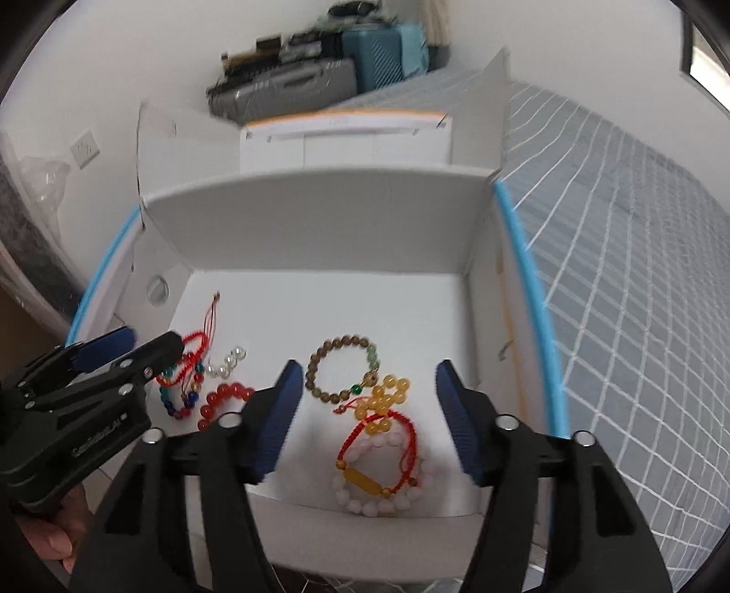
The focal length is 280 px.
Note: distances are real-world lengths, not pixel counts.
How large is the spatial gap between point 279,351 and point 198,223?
5.94 inches

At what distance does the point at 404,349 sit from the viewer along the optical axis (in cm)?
23.4

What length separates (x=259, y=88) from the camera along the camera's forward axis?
0.55 meters

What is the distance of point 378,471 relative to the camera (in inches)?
7.06

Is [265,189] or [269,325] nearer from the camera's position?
[265,189]

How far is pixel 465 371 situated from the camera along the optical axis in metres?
0.22

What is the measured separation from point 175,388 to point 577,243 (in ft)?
1.70

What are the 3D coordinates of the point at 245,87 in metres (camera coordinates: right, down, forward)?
(-0.345, -0.569, 0.545)

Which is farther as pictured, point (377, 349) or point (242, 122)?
point (242, 122)

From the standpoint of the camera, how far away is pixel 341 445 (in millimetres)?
192

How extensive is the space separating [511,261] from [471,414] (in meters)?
0.10

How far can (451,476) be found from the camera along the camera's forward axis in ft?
0.57

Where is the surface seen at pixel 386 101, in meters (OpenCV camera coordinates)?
(0.039, -0.562, 0.666)

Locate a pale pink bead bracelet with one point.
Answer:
[378, 496]

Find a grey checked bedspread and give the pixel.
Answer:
(629, 256)

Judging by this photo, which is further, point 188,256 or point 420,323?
point 188,256

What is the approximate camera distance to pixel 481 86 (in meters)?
0.20

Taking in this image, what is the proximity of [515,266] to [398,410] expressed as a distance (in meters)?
0.14

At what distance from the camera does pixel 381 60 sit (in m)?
0.72
